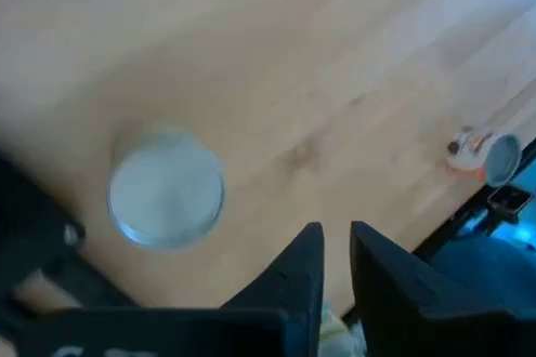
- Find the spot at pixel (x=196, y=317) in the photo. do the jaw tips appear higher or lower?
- In the photo, the jaw tips appear higher than the spot at pixel (x=196, y=317).
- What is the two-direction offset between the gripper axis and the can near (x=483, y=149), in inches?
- Shift 7.9 in right and 2.1 in down.
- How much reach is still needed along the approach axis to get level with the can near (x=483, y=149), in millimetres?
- 294 mm.
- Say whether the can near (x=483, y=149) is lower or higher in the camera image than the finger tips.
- The can near (x=483, y=149) is higher in the camera image.
